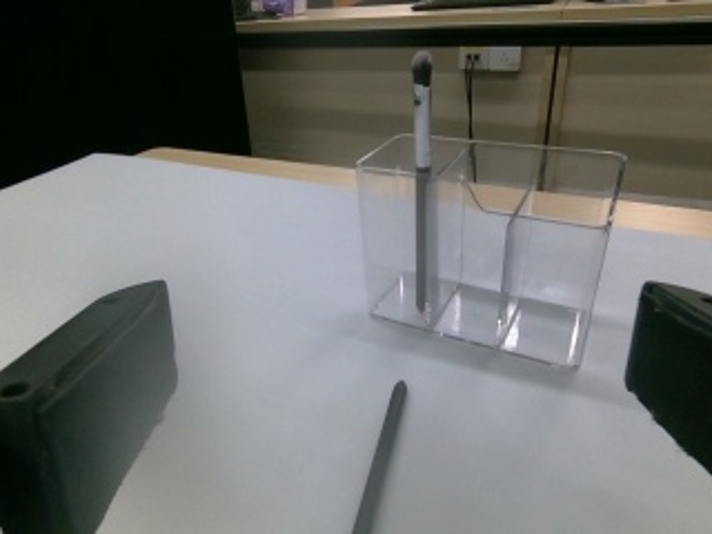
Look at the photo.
From this photo, how wide is the holder? Answer: approximately 12.5 cm
How far does the thin dark pen at x=399, y=394 sit from the holder at x=488, y=228? Answer: approximately 9.5 cm
What depth does the camera see the holder at? Answer: approximately 23.8 cm
